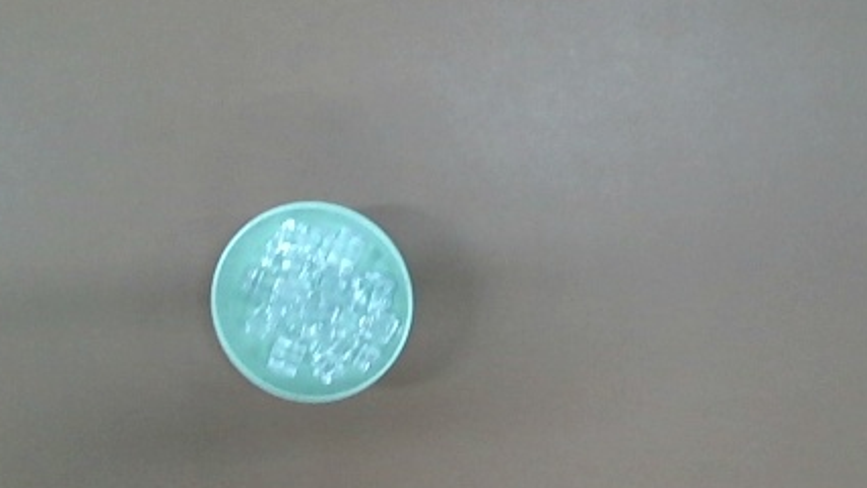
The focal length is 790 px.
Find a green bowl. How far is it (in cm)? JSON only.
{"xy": [311, 293], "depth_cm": 55.4}
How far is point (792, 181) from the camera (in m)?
0.576
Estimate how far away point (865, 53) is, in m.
0.565
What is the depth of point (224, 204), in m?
0.567
